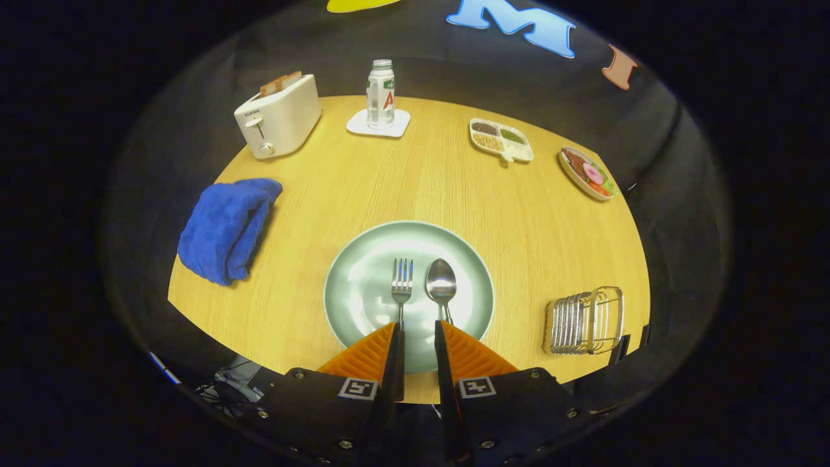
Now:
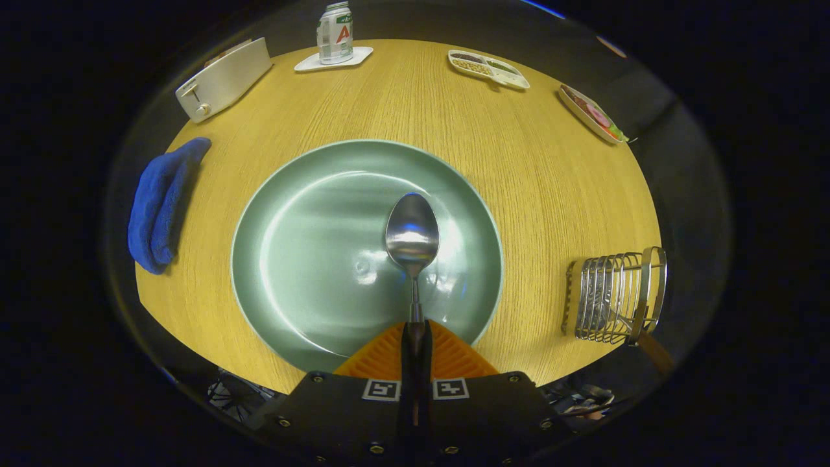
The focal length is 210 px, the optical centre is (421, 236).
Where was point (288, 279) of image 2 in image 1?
[360, 305]
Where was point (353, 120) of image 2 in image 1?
[402, 198]
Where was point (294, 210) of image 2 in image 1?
[367, 262]
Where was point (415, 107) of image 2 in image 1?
[445, 190]
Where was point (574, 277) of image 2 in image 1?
[550, 312]
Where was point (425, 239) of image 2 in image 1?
[450, 284]
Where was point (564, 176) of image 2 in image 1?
[550, 239]
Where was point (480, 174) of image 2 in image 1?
[486, 244]
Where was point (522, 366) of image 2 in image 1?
hidden
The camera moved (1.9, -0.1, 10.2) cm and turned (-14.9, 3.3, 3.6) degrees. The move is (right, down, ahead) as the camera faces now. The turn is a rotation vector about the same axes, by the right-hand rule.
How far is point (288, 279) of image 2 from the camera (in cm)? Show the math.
In image 1: (360, 305)
Lens distortion: too large to triangulate
Estimated depth: about 12.6 cm
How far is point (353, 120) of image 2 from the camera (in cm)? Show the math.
In image 1: (402, 198)
Lens distortion: too large to triangulate
Estimated depth: about 17.6 cm
